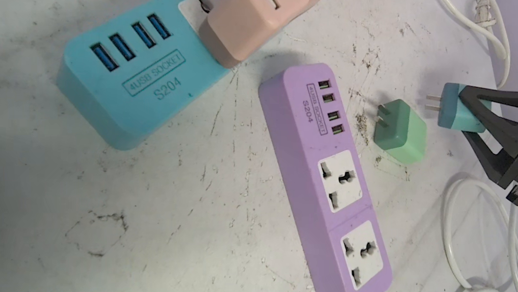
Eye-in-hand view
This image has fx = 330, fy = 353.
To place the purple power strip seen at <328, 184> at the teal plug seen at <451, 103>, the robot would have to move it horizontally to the right in the image.
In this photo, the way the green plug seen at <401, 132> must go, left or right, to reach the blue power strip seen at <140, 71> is left.
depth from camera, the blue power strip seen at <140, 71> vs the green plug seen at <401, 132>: closer
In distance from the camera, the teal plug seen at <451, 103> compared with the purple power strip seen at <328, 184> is farther.
